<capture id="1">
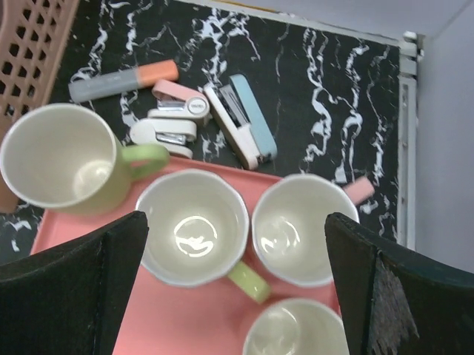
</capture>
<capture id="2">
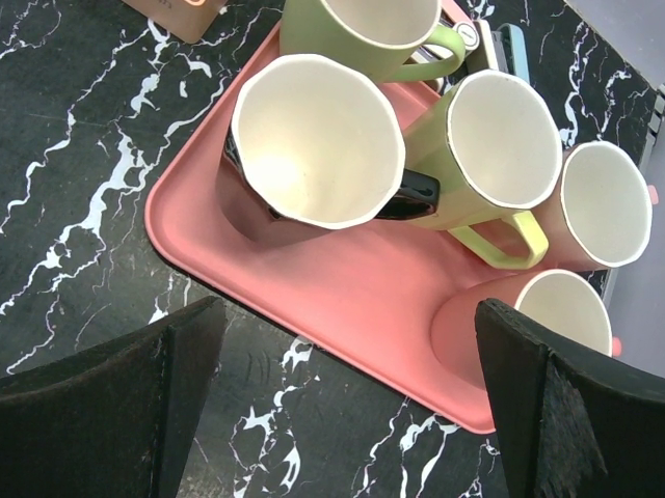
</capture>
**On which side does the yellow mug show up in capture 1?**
left

